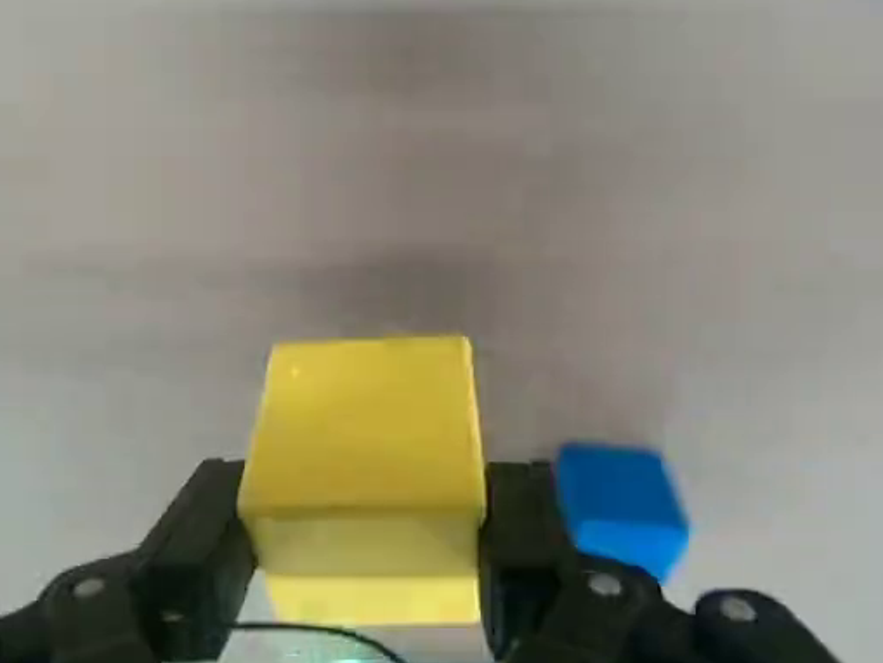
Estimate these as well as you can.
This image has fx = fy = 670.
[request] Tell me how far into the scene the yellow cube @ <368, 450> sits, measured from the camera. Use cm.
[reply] 12.9 centimeters.
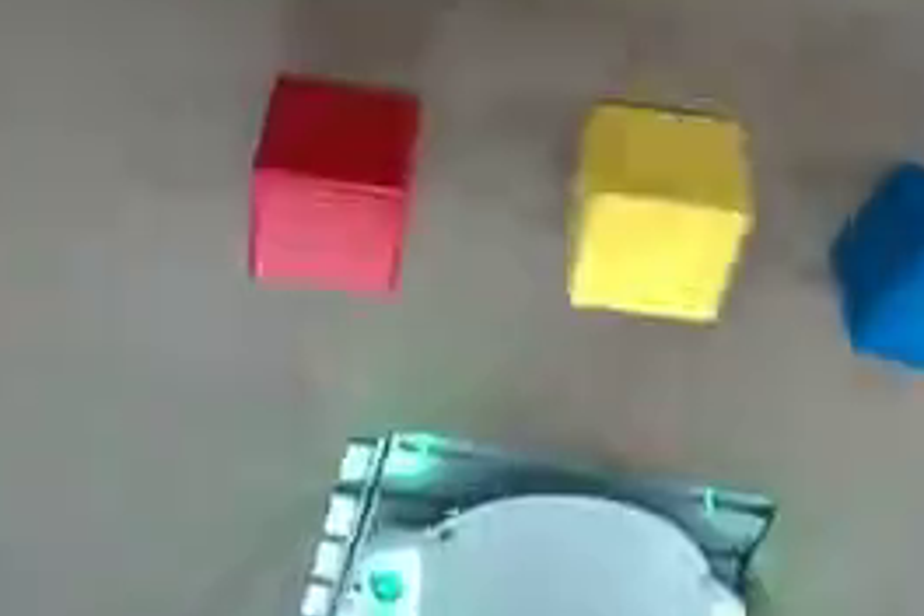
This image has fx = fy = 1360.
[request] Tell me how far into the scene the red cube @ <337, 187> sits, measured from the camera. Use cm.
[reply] 41.3 centimeters.
